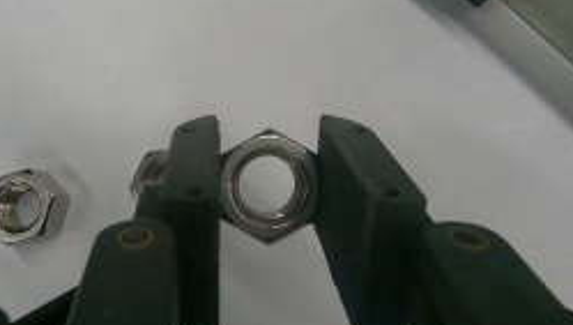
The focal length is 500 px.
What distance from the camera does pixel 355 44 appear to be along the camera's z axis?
15.8cm

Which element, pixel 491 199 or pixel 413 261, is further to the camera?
pixel 491 199

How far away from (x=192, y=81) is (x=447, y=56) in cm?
7.9

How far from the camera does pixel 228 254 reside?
0.491ft

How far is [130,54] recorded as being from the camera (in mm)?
156

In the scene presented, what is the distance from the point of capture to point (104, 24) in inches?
6.19

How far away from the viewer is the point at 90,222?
149 millimetres

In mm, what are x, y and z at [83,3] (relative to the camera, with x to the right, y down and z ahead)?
(-68, -53, 158)

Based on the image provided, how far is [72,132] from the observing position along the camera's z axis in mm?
153

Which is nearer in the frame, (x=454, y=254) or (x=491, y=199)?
(x=454, y=254)

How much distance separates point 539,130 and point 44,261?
0.505 feet

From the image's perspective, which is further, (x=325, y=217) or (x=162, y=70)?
(x=162, y=70)

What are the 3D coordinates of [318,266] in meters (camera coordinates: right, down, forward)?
(0.009, 0.030, 0.150)

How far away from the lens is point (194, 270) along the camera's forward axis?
76 millimetres

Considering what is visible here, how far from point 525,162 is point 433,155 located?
0.086ft

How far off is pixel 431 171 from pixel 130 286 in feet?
0.370

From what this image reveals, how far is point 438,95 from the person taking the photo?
0.157 m
